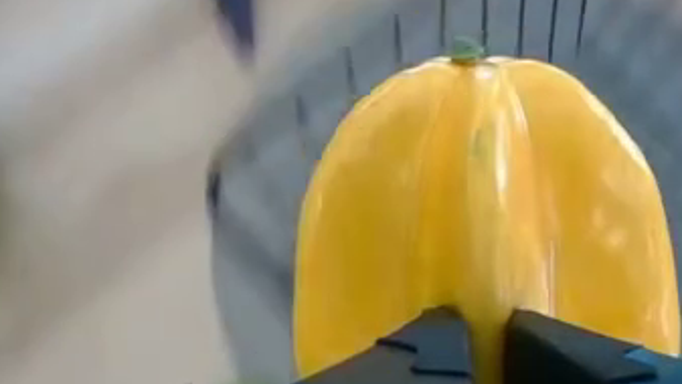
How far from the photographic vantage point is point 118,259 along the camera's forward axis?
1.349 ft

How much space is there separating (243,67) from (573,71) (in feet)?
0.732

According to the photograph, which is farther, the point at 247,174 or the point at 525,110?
the point at 247,174

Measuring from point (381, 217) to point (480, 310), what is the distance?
0.96 inches

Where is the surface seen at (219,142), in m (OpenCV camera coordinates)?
(-0.075, -0.031, 0.435)

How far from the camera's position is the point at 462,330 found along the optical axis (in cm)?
8.3

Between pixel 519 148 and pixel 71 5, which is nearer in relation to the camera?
pixel 519 148

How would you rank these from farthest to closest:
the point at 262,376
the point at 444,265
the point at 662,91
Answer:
the point at 662,91 → the point at 262,376 → the point at 444,265

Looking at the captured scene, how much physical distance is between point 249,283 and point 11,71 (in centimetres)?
21.5

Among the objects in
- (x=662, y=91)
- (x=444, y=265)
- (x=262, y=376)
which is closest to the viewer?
(x=444, y=265)

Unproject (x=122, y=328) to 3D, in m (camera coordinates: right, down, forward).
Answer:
(-0.126, 0.081, 0.396)

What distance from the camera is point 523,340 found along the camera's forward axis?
0.278ft

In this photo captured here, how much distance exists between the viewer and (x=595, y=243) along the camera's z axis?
0.363 feet

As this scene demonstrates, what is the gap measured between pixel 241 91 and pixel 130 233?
4.52 inches

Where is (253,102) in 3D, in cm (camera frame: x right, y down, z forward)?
(-5.5, -5.8, 44.4)

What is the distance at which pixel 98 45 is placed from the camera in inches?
18.28

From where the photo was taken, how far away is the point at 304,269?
0.403 ft

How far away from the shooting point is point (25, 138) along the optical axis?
1.453 feet

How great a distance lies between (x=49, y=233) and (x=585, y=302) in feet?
1.242

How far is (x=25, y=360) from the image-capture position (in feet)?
1.286

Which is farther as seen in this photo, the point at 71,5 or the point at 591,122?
the point at 71,5

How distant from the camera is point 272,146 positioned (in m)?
0.432
